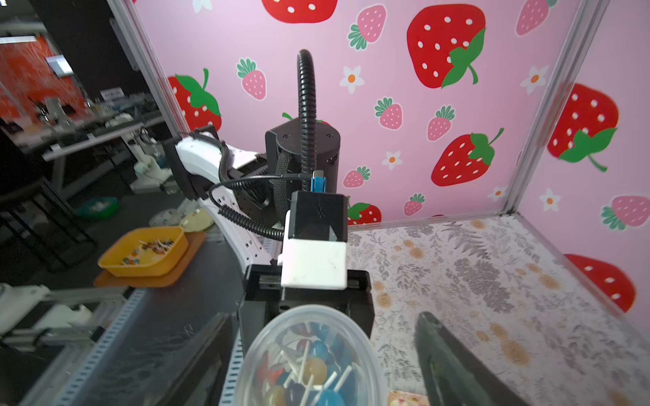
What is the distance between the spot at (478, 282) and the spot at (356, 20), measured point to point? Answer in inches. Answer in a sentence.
A straight line from the spot at (478, 282) to the spot at (356, 20) would be 26.5in long.
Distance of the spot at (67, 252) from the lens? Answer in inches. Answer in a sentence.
The spot at (67, 252) has a depth from the camera of 87.8in.
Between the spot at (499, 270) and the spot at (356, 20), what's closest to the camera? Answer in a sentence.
Of the spot at (499, 270) and the spot at (356, 20), the lower depth value goes to the spot at (356, 20).
